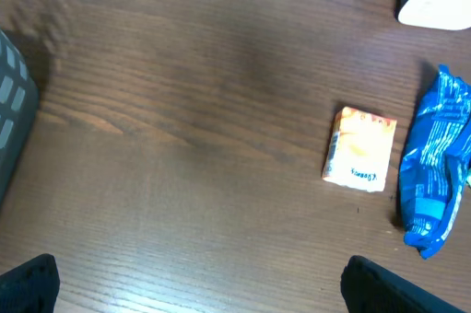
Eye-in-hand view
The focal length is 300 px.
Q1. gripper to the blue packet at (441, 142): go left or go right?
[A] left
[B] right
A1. [B]

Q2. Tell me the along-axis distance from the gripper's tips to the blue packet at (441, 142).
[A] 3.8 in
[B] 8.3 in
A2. [B]

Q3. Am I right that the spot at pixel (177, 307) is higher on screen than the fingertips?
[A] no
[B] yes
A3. [A]

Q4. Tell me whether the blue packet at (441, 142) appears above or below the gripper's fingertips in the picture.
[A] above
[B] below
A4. [A]

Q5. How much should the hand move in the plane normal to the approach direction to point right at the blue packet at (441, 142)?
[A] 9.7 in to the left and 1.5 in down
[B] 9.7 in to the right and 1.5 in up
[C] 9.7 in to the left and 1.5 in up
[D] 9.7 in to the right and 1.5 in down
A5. [D]

